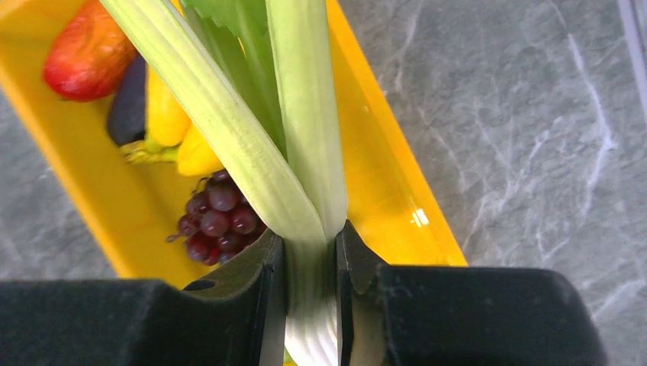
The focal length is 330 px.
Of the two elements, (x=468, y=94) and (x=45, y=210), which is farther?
(x=45, y=210)

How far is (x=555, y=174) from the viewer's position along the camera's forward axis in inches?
11.14

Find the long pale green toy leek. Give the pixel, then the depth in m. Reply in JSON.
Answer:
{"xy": [229, 130], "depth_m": 0.099}

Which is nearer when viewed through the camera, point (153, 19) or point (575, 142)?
point (153, 19)

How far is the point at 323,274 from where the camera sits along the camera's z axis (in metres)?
0.117

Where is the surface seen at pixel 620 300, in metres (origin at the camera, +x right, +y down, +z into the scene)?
(0.264, 0.108, 0.297)

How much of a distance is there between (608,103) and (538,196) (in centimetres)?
9.3

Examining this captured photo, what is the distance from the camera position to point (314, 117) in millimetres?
104

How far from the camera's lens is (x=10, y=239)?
33.5 cm

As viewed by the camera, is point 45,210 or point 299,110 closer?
point 299,110

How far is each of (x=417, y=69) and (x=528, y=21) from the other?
0.095 metres

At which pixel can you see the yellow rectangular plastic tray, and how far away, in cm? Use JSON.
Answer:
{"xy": [381, 175], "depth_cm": 28.9}

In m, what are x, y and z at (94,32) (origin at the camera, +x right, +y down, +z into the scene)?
(-0.176, -0.112, 0.246)

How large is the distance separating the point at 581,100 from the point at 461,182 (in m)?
0.117

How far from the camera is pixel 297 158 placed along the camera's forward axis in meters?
0.109

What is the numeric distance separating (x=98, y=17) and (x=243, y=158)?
0.234 metres

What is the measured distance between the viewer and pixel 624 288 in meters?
0.294

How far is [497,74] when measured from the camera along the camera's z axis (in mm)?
274

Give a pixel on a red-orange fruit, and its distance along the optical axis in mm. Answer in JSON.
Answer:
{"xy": [88, 53], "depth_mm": 248}

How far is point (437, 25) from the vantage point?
0.271 metres
